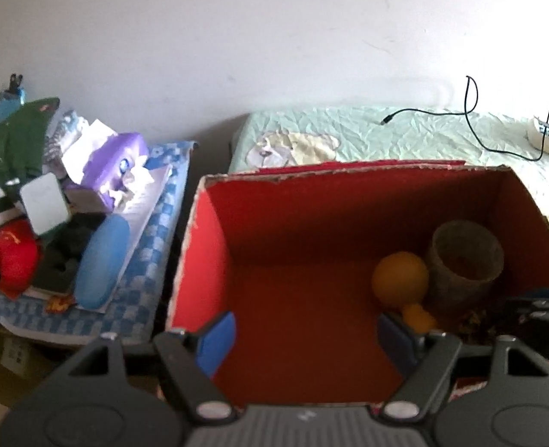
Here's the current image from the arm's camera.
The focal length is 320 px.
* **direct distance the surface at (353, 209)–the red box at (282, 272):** 0.110 metres.
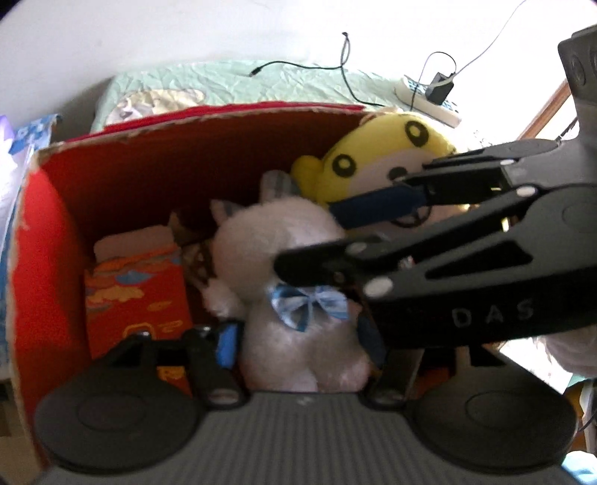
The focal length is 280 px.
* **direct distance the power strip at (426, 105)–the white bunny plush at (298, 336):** 0.583 metres.
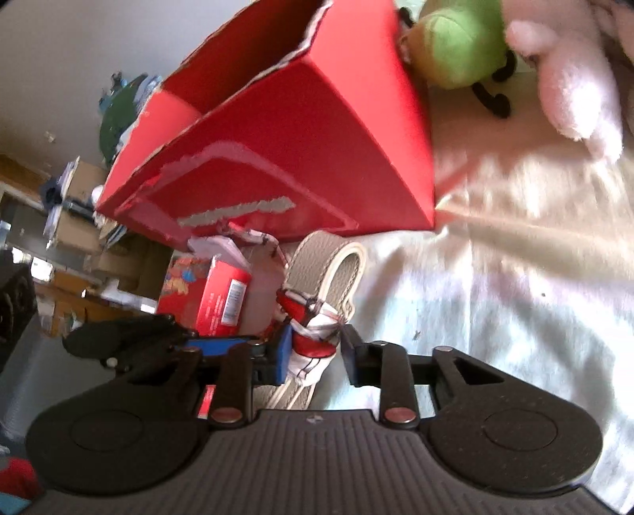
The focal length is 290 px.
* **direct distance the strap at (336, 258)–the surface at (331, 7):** 0.114 metres.
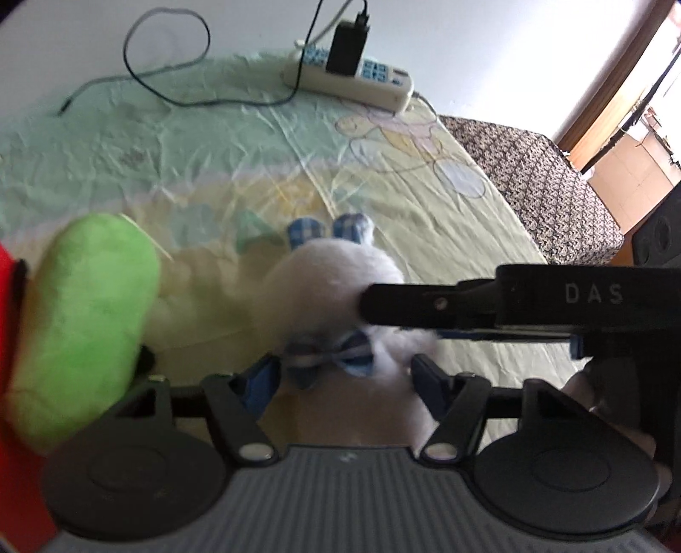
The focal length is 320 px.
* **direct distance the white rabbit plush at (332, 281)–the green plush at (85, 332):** 0.111 metres.
